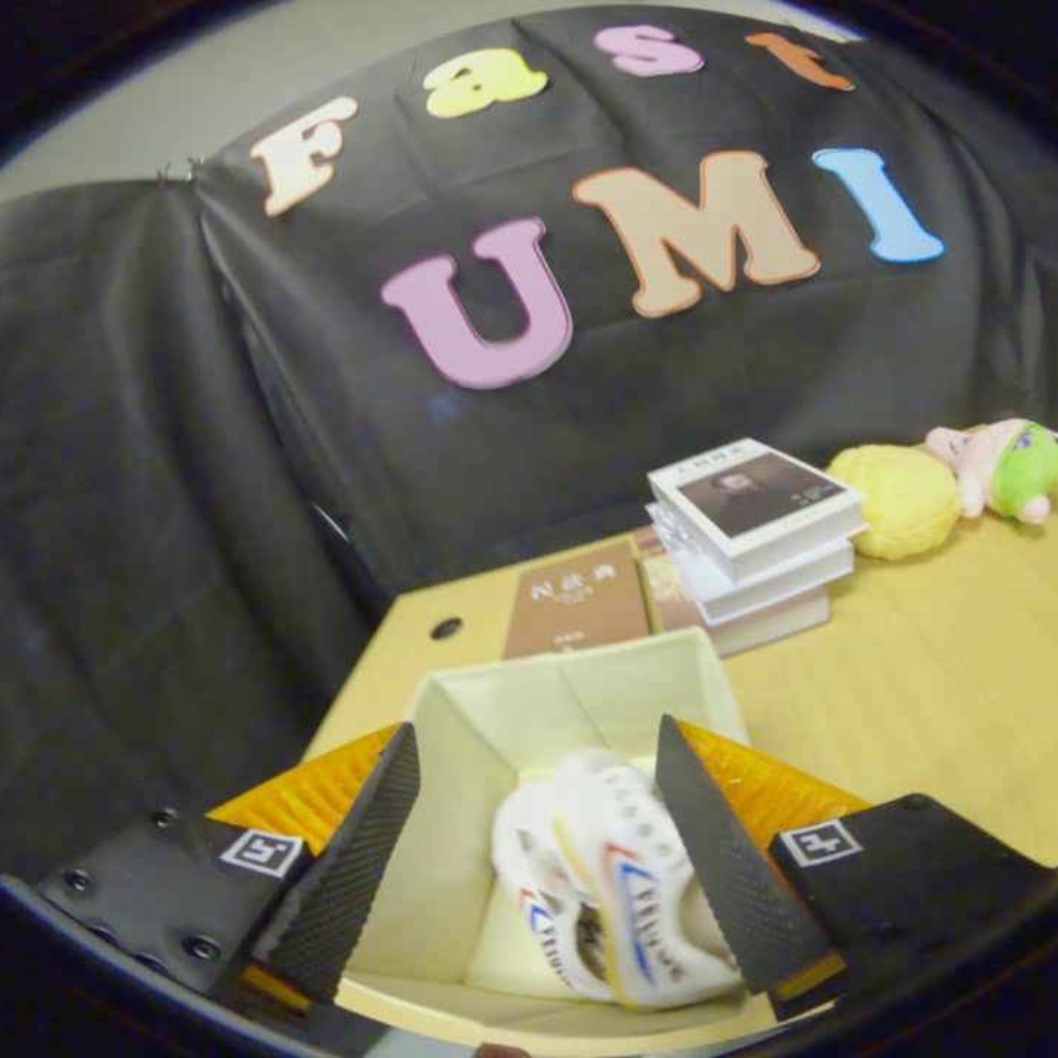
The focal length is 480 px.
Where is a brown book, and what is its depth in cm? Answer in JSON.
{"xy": [581, 607], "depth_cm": 53.2}
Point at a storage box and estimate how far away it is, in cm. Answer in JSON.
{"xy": [587, 688], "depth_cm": 30.3}
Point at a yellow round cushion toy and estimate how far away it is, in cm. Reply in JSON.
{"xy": [907, 482], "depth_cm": 40.1}
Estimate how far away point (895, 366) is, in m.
0.637
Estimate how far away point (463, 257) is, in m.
0.688
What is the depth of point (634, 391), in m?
0.771
